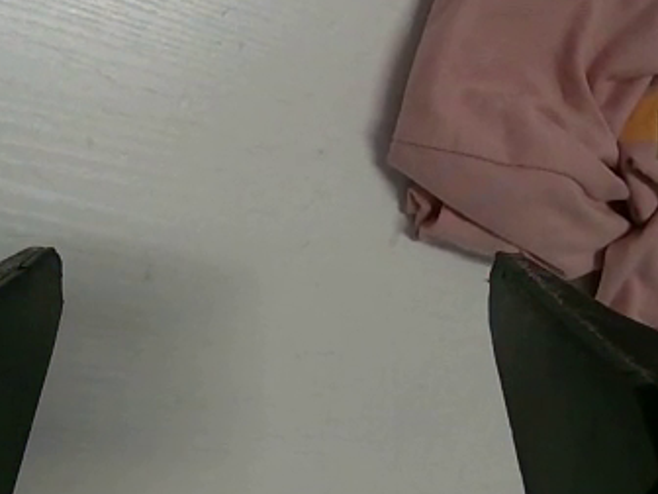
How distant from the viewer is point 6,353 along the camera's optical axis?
0.124 meters

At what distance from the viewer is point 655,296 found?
13.39 inches

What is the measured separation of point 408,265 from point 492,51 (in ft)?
0.285

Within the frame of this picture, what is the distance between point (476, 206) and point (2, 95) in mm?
162

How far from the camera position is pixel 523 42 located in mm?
274

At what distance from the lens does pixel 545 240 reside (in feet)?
0.965

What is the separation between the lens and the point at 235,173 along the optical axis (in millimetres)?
253

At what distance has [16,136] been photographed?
8.41 inches

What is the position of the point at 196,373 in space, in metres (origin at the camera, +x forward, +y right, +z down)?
(0.264, -0.045, 0.043)

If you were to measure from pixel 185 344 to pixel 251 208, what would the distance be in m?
0.050

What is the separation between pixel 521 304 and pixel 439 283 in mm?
183

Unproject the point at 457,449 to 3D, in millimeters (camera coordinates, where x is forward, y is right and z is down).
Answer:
(341, 55, 87)

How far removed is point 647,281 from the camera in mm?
334

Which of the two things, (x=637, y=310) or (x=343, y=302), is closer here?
(x=343, y=302)

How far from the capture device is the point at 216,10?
235 millimetres

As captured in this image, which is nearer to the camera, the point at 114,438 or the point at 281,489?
the point at 114,438

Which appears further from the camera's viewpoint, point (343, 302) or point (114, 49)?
point (343, 302)
